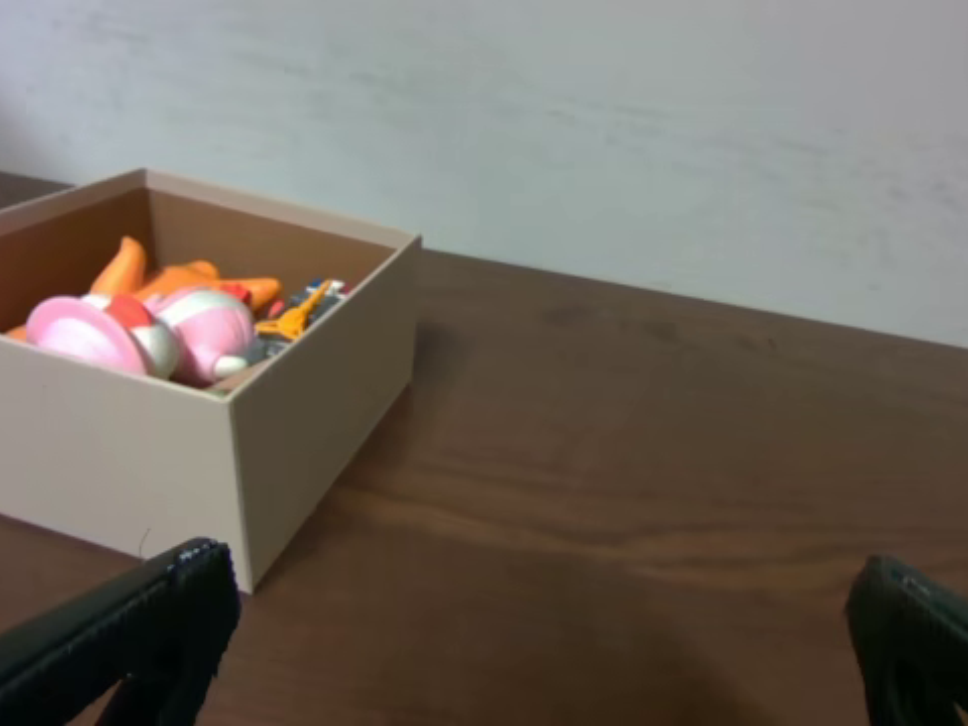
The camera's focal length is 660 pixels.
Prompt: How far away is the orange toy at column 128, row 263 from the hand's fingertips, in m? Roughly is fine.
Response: about 0.34 m

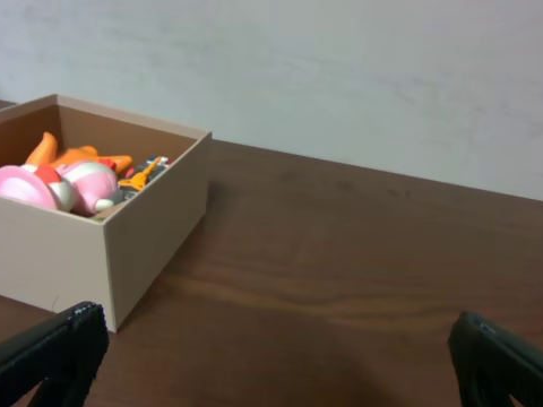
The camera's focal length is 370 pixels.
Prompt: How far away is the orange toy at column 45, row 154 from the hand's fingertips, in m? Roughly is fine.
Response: about 0.33 m

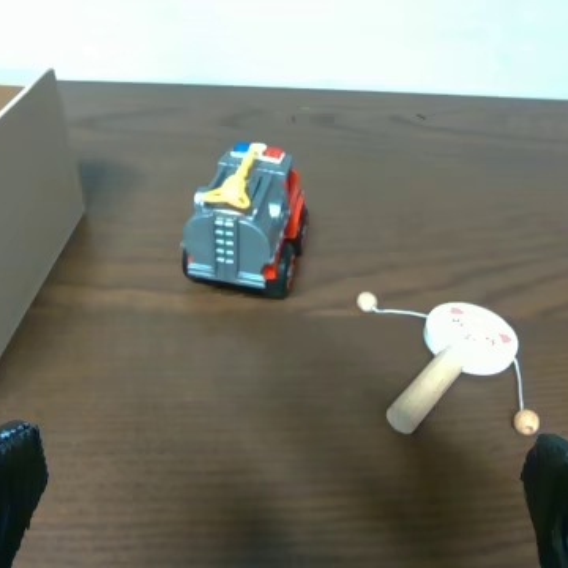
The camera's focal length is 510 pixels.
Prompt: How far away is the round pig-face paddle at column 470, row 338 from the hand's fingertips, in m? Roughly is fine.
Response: about 0.21 m

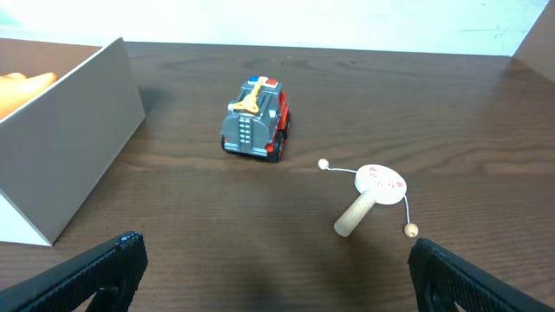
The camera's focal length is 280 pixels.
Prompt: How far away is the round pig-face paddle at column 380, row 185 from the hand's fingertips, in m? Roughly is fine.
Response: about 0.20 m

